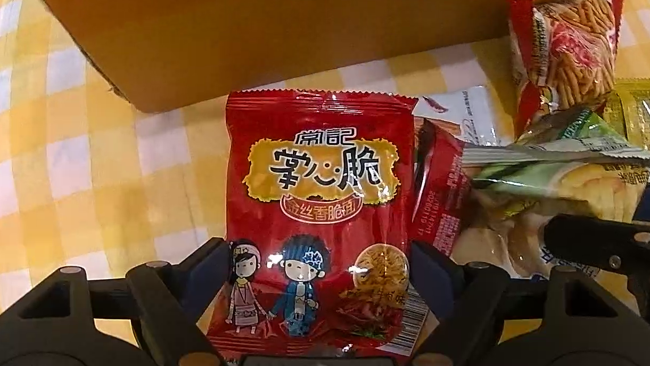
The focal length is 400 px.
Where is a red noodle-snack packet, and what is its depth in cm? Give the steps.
Location: (320, 168)
Edge pixels: (227, 222), (408, 231)
Size in pixels = √((408 − 227)² + (231 − 222)²) = 181 px
Actual size ≈ 7.3 cm
Distance = focal length × actual size / size in pixels = 400 × 7.3 / 181 = 16.1 cm
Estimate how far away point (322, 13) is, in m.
0.16
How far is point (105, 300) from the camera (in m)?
0.08
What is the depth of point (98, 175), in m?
0.19
